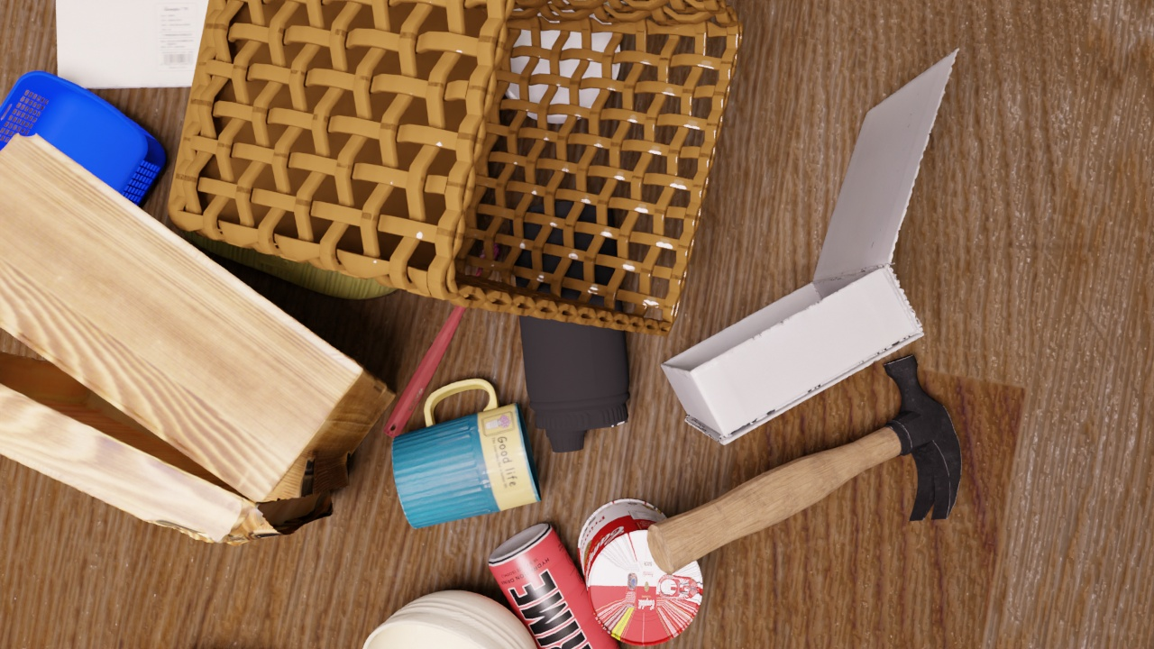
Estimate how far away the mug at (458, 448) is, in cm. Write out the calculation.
Opposite edges: (391, 466), (528, 437)
Actual span ≈ 11.6 cm
Span in the image = √((528 − 391)² + (466 − 437)²) = 140 px
Focal length ≈ 830 px
Distance from the camera = focal length × actual span ÷ span in the image = 830 × 11.6 ÷ 140 = 68.8 cm
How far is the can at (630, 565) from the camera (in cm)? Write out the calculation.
Opposite edges: (640, 500), (640, 646)
Actual span ≈ 11.8 cm
Span in the image = 646 − 500 = 146 px
Distance from the camera = focal length × actual span ÷ span in the image = 830 × 11.8 ÷ 146 = 67.1 cm
